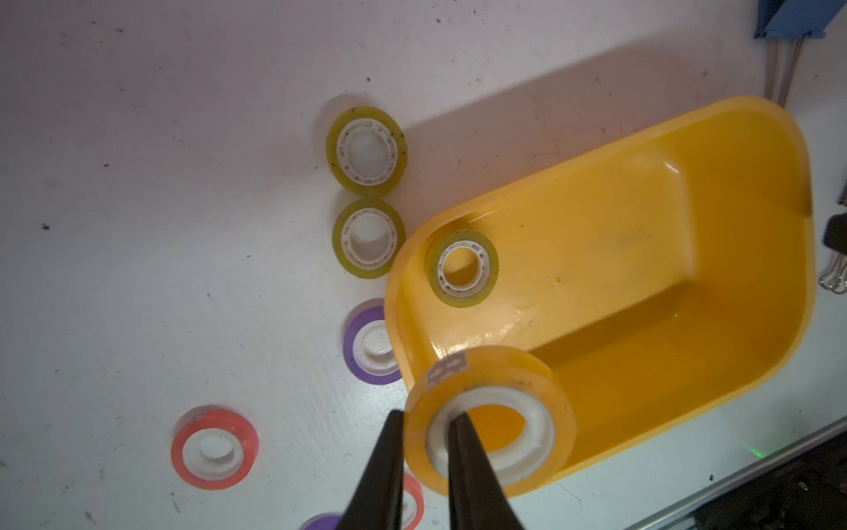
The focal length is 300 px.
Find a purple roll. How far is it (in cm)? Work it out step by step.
Location: (375, 367)
Endpoints: (358, 314), (377, 384)
Size in the image = √((377 - 358)² + (384 - 314)²) = 73 px
Physical size ≈ 4.9 cm
Distance = focal length × physical size / size in the image = 300 × 4.9 / 73 = 20.1 cm
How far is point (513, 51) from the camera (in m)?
0.19
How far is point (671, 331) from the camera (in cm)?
24.0
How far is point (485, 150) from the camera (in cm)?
20.0
